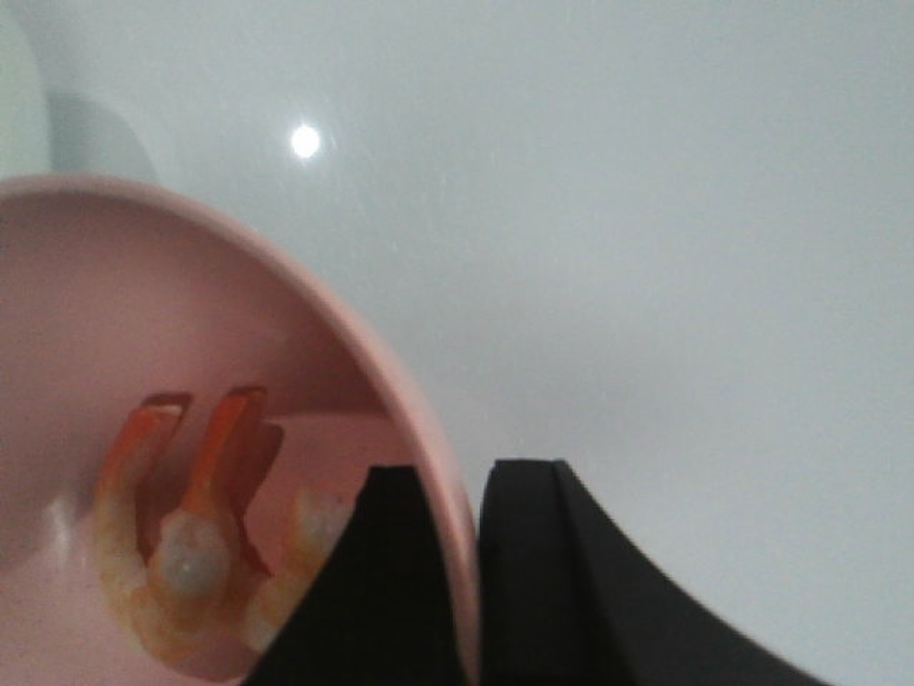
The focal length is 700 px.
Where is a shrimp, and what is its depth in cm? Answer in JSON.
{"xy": [204, 582], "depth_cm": 13.8}
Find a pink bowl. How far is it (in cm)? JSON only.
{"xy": [137, 293], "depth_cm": 13.5}
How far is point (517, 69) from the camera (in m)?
0.24
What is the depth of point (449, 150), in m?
0.24
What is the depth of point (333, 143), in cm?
24.2
